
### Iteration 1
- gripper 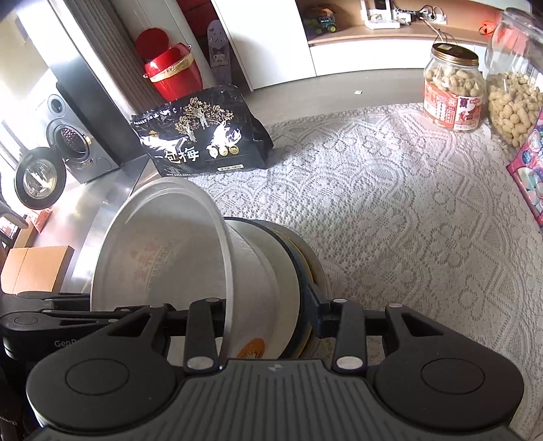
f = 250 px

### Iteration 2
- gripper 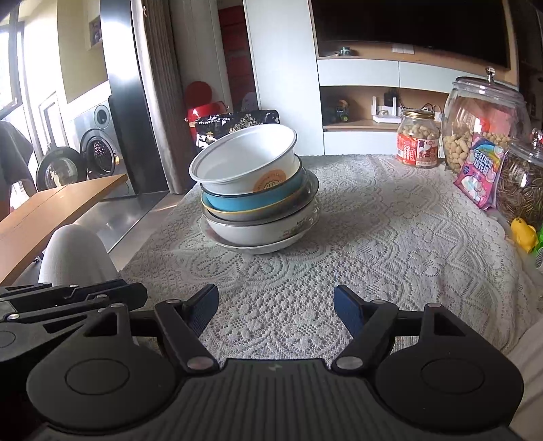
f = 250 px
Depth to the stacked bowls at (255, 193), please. around 0.289 m
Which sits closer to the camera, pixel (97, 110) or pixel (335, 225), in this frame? pixel (335, 225)
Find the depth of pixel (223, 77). around 1.557 m
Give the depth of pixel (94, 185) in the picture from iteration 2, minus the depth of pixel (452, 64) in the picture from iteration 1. 0.169 m
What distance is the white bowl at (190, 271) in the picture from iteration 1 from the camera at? around 0.154 m
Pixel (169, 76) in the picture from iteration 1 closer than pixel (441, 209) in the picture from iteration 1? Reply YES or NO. NO
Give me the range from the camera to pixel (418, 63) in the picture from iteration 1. around 1.187 m
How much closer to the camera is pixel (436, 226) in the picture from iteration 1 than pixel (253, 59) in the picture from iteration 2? 1.227 m
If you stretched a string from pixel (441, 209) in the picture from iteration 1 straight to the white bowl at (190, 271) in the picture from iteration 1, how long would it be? around 0.308 m
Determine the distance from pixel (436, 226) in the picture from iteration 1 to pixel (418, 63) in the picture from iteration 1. around 1.581 m
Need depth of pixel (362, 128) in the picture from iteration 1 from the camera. around 0.413 m
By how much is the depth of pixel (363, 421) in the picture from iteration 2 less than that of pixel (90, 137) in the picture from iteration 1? 1.266 m
